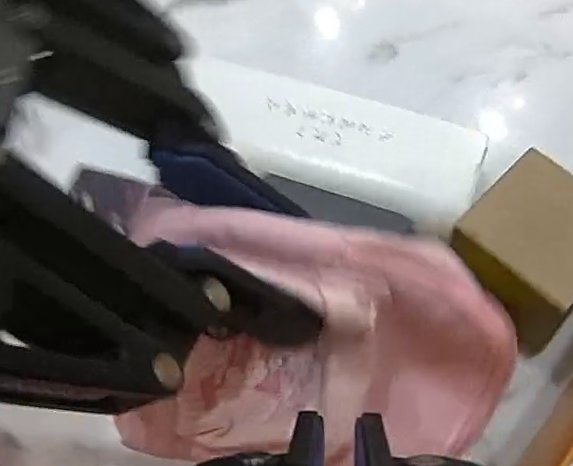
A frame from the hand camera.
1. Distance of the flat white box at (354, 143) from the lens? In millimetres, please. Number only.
306
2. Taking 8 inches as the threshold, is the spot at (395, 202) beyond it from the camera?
yes
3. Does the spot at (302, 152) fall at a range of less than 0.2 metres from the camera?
no
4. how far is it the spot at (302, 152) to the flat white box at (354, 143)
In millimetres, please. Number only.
25
